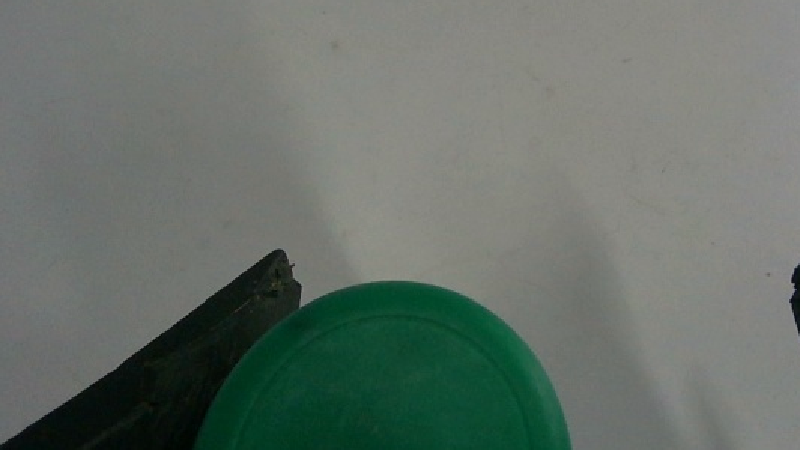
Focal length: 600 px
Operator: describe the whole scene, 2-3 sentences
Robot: A round green object with a raised rim sits at the bottom of the frame, partly cut off, on a plain pale grey surface with small specks and soft shadows. A dark, worn gripper finger comes in from the lower left next to it, and a bit of another dark piece shows at the right edge.
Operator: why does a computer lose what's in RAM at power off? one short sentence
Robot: RAM is volatile, so it needs constant power to hold its data.
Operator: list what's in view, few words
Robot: green round disc-like object, dark gripper fingers, pale surface
Operator: Check whether the green button at (384, 396) sits less than 2 cm away from the jaw tips. Return a boolean.
Robot: false
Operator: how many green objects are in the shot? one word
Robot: One
